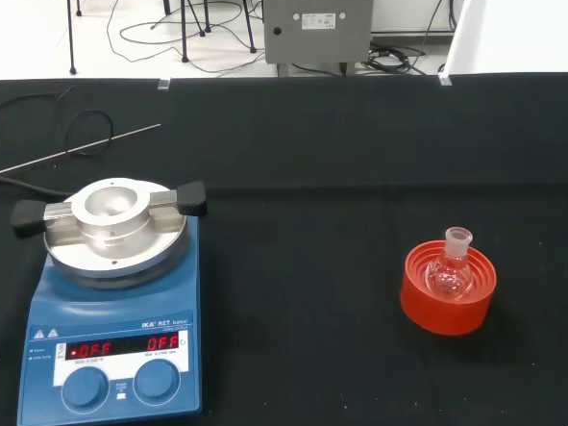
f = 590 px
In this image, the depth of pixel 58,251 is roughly 595 mm.
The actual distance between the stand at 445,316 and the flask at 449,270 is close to 48 mm.
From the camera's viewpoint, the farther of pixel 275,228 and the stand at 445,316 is pixel 275,228.
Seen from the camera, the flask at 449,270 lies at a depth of 612 mm.
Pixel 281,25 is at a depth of 2373 mm.
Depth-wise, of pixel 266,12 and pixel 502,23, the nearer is pixel 502,23.
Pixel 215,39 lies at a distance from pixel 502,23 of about 1626 mm.
